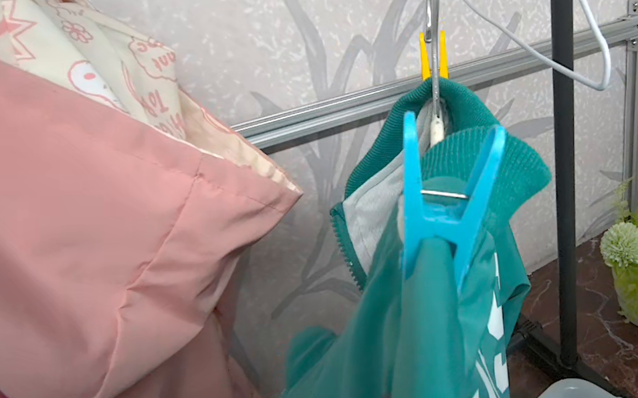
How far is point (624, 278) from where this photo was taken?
54.7 centimetres

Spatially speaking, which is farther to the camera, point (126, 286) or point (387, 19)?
point (387, 19)

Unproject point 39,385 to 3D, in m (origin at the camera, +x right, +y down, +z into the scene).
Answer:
(-0.122, 0.079, 0.258)

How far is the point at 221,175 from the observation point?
0.868ft

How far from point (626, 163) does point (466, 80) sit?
1.602ft

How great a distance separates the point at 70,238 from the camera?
25.5 cm

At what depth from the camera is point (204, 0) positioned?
549 millimetres

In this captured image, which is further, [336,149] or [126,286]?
[336,149]

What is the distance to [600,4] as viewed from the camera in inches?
27.10

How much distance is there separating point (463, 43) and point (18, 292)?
1.932ft

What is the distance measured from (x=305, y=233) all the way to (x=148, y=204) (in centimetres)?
42.8

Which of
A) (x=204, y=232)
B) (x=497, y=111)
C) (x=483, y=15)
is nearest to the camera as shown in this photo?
(x=204, y=232)

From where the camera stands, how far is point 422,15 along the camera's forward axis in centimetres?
61.9

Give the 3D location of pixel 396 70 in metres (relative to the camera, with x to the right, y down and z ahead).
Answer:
(0.112, -0.174, 0.636)

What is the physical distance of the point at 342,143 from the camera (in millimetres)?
649

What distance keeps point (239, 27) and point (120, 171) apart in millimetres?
364

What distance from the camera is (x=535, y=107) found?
2.379ft

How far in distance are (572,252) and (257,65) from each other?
0.442m

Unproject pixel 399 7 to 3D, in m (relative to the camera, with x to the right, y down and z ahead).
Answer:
(0.112, -0.251, 0.607)

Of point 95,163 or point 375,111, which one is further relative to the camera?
point 375,111

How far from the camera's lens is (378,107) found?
60.0 centimetres

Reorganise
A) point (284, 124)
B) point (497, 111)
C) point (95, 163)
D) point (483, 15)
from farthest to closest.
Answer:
point (497, 111) > point (483, 15) > point (284, 124) > point (95, 163)

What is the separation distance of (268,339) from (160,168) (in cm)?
50.0
